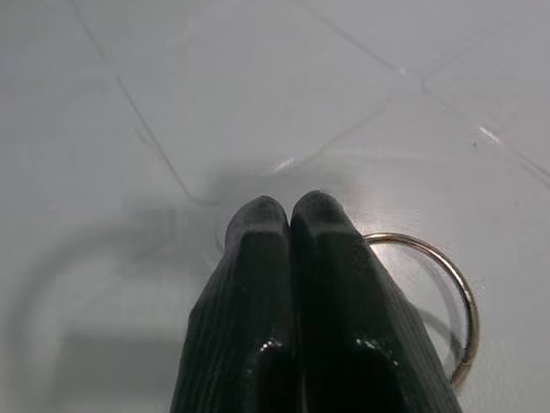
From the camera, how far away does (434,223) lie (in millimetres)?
136

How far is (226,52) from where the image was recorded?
209mm

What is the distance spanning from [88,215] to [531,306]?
0.139m

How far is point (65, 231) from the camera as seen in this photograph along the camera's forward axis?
0.138 meters

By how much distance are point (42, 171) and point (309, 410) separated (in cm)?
13.8

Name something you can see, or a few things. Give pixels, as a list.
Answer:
- metal key ring (450,303)

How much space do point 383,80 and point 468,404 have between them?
5.32 inches

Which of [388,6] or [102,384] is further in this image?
[388,6]

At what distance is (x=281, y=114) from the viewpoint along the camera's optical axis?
0.175m

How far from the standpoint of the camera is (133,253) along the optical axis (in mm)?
132

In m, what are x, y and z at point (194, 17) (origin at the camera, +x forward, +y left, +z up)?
(0.237, 0.047, 0.110)

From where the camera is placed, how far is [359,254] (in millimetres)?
71

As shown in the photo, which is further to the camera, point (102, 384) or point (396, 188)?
point (396, 188)

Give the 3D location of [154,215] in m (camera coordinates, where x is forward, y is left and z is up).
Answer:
(0.142, 0.041, -0.003)

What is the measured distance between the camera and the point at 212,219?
0.140 metres

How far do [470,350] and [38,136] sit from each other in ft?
0.571

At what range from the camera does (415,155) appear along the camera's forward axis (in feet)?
0.515
